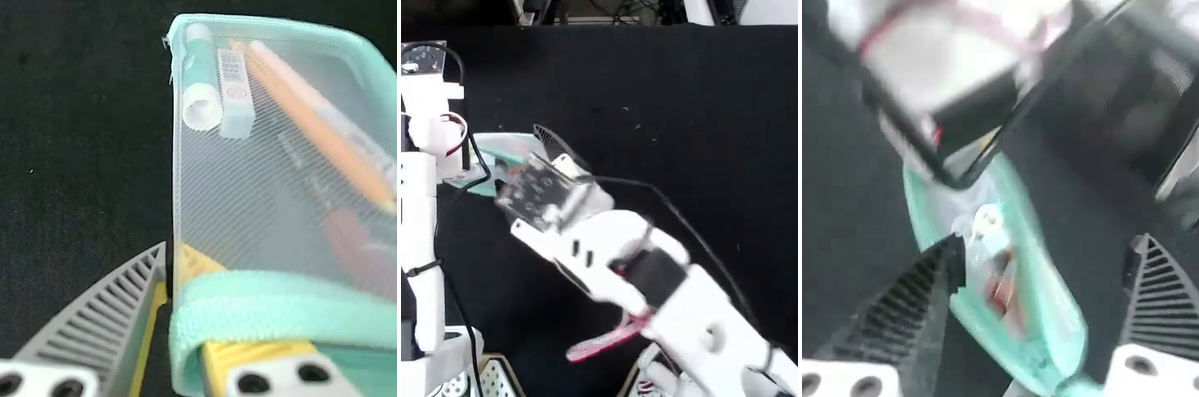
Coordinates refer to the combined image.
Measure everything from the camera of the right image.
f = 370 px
The point at (x=833, y=236) appears at a camera distance of 30.5 cm.
In the comparison between the point at (x=1178, y=337) and the point at (x=828, y=245), the closer to the camera is the point at (x=1178, y=337).
The camera's distance to the point at (x=824, y=271) comes out to 28.8 cm.
As the crow flies, the point at (x=833, y=236) to the point at (x=1064, y=159) is 26.0 cm.
As for the point at (x=1064, y=159) and the point at (x=833, y=108), the farther away is the point at (x=1064, y=159).
The point at (x=803, y=105) sits 37.0 cm from the camera.
